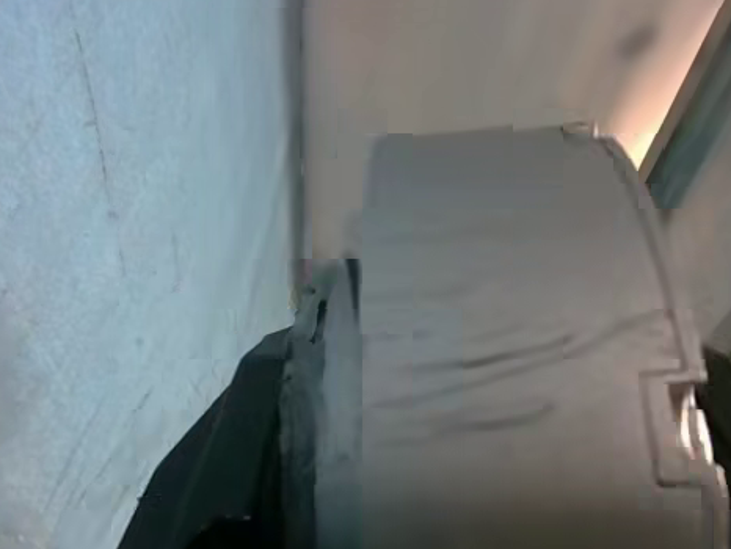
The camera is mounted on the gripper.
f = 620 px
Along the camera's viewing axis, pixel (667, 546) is 6 centimetres out.
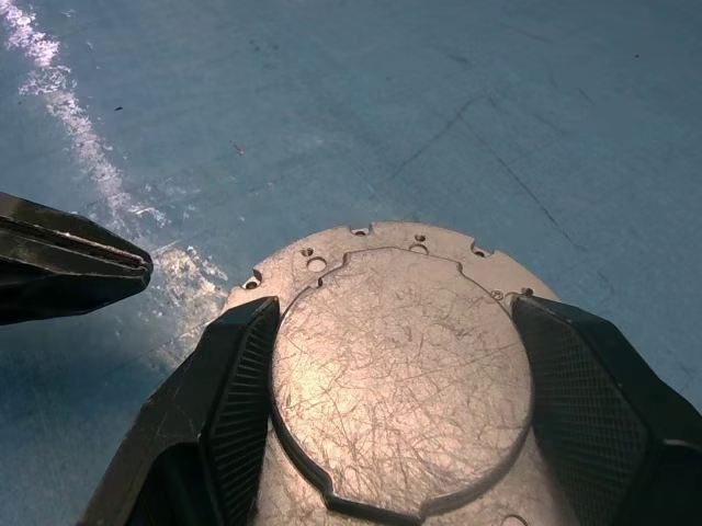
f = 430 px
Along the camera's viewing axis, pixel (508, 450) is 8 centimetres out.
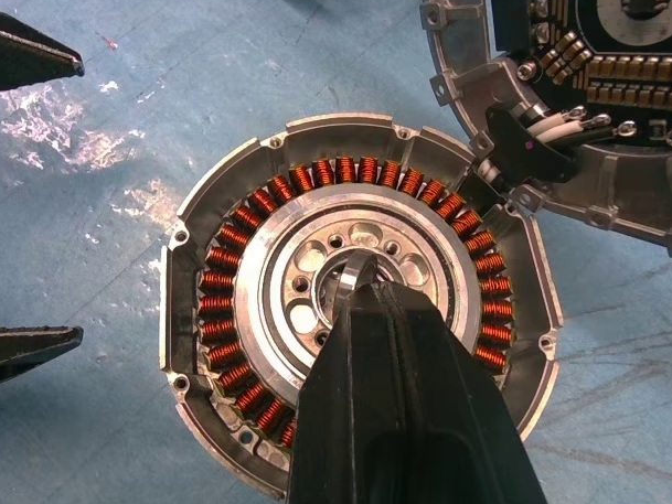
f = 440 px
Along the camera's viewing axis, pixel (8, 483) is 11 centimetres out.
